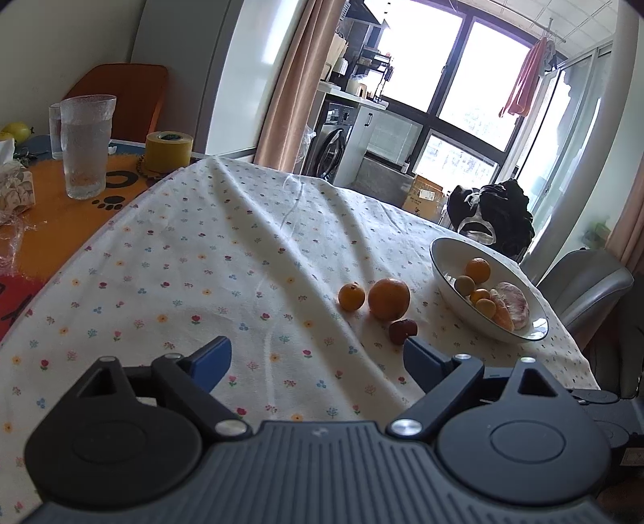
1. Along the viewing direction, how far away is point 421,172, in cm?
268.6 cm
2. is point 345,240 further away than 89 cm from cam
Nope
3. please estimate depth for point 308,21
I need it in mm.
886 mm
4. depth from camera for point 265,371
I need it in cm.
19.8 cm
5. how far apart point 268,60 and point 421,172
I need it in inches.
84.8 in
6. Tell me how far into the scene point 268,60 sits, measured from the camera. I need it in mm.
891 mm
